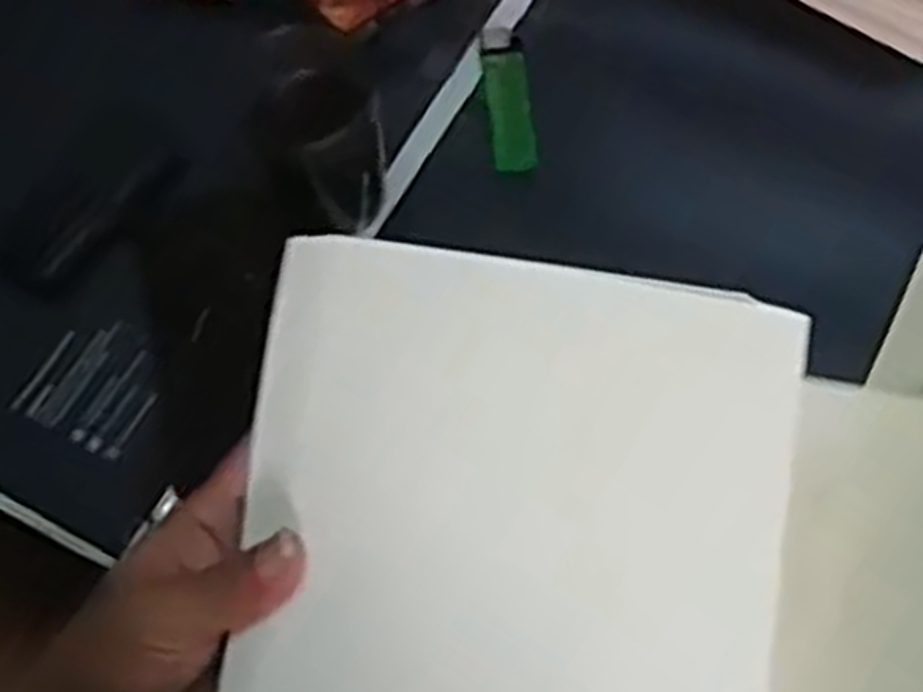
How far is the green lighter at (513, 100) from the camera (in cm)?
62.7
